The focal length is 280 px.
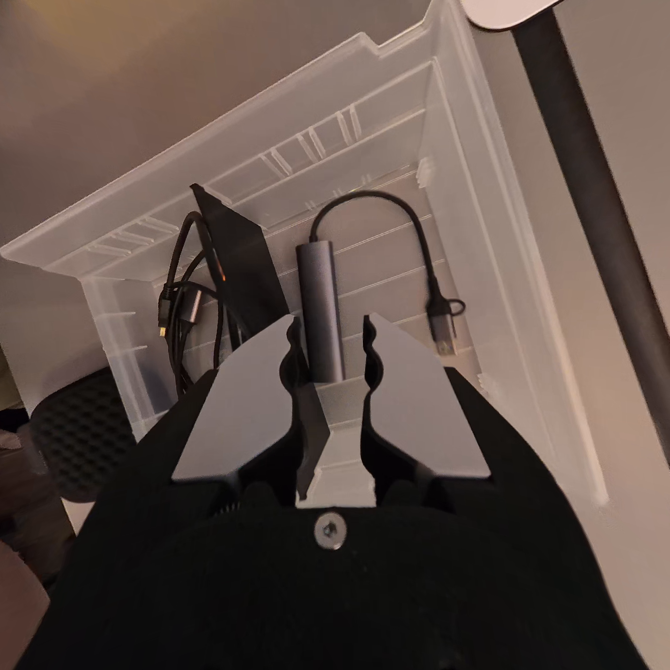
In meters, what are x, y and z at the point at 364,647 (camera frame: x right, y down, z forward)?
(0.004, 0.043, 0.038)

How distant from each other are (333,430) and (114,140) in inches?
13.38

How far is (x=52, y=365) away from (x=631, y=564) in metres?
0.56

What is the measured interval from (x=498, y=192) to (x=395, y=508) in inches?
4.72

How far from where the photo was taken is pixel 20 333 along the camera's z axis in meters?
0.32

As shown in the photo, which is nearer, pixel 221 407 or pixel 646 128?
pixel 221 407

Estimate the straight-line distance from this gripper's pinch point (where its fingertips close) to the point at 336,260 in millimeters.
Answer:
98

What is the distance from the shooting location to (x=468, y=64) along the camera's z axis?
0.349 ft

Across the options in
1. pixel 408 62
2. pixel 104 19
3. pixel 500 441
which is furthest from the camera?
pixel 104 19

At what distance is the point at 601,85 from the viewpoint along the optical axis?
17.7 cm

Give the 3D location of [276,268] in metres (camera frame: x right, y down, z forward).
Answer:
(-0.050, -0.057, 0.240)

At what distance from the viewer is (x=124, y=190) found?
0.500ft

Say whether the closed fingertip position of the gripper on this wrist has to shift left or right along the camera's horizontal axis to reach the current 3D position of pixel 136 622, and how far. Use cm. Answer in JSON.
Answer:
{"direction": "left", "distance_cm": 2.7}

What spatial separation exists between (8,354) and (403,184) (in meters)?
0.48

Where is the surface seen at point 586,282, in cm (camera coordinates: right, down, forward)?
(17.1, -3.6, 19.1)

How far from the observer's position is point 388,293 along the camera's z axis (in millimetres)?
222

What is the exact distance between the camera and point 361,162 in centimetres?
19.0

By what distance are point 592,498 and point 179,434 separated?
0.16 m

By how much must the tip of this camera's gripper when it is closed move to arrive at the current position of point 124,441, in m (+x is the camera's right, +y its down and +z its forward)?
(-0.208, 0.113, 0.134)

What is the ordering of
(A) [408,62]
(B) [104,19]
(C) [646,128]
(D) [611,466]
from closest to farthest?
(A) [408,62]
(C) [646,128]
(D) [611,466]
(B) [104,19]

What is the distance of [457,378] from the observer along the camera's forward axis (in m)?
0.09

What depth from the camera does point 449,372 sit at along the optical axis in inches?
3.65

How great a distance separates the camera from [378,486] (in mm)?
172

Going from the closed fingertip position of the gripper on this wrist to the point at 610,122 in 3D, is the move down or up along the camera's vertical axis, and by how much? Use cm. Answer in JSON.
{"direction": "up", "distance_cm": 12.8}

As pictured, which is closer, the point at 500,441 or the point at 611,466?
the point at 500,441

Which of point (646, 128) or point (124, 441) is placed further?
point (124, 441)

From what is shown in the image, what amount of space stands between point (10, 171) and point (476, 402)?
1.603 feet
